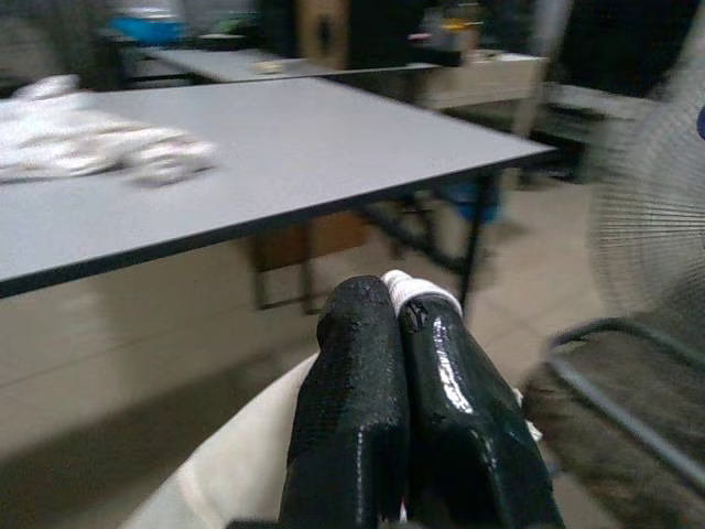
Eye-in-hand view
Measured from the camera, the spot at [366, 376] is six centimetres away.
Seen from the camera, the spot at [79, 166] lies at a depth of fifty centimetres.
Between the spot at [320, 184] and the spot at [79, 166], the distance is twenty-seven centimetres.
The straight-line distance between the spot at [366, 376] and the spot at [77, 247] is thirty-nine centimetres.
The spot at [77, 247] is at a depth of thirty-seven centimetres.
